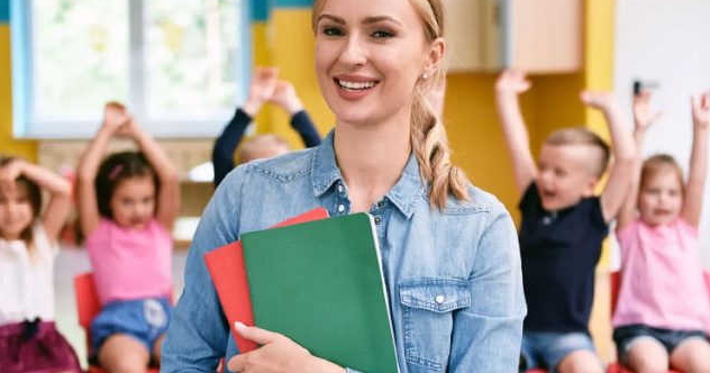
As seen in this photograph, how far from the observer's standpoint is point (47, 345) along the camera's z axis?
2.82 meters

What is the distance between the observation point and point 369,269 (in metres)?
1.10

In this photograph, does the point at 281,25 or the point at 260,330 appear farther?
the point at 281,25

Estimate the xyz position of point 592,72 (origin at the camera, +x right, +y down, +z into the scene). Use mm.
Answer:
(950, -456, 4244)

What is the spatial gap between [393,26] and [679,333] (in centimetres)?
212

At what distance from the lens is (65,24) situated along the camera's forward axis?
23.3 feet

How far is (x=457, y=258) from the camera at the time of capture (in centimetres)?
119

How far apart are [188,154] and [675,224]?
4.21m

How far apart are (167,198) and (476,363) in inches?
81.0

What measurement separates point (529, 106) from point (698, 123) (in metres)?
1.99

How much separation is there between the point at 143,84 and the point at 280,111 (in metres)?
2.67

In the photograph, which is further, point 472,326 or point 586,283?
point 586,283

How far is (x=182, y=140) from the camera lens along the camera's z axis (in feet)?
22.4

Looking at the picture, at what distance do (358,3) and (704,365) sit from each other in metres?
2.07

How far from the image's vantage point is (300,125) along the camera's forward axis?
112 inches

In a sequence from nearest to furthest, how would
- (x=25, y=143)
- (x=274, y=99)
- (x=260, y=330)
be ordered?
(x=260, y=330) → (x=274, y=99) → (x=25, y=143)

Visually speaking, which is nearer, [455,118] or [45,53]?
[455,118]

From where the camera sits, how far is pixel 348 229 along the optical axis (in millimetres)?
1089

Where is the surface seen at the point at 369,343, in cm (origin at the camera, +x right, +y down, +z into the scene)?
(1, 17, 112)

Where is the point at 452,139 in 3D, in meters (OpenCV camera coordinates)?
(0.45, -0.22, 4.93)

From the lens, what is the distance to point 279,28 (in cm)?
462

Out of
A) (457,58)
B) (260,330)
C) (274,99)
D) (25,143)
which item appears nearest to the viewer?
(260,330)

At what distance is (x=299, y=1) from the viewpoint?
4.63 m
